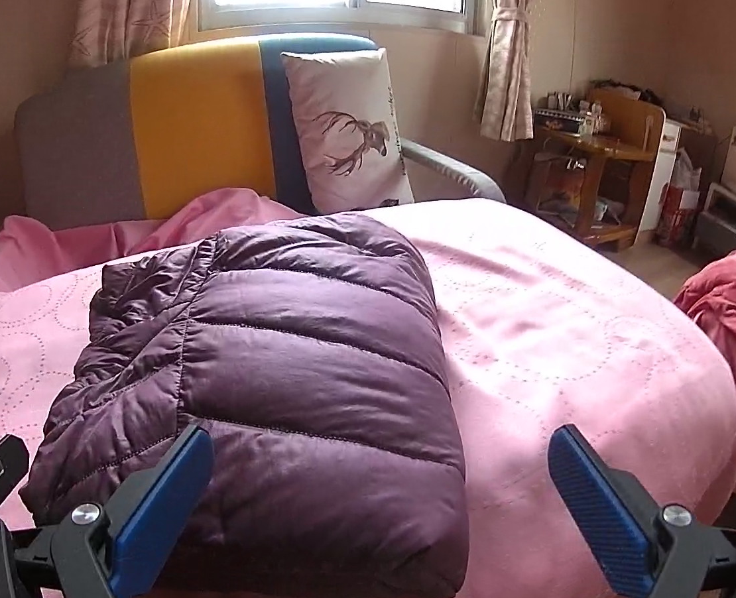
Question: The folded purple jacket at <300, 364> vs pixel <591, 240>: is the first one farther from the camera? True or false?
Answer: False

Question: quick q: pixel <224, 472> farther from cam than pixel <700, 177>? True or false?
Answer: False

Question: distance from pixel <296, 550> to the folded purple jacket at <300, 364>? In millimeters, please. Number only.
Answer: 94

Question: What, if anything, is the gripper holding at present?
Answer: Nothing; its jaws are open.

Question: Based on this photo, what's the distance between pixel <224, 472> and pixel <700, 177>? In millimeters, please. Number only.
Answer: 2746

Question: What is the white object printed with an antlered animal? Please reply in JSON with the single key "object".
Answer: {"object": "cushion"}

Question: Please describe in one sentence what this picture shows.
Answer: A folded, quilted garment lies on a pink-covered surface in front of an open gripper, with a striped backrest, a cushion, a window and a cluttered wooden desk in the background.

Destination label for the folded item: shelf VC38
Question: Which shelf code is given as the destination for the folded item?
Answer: VC38

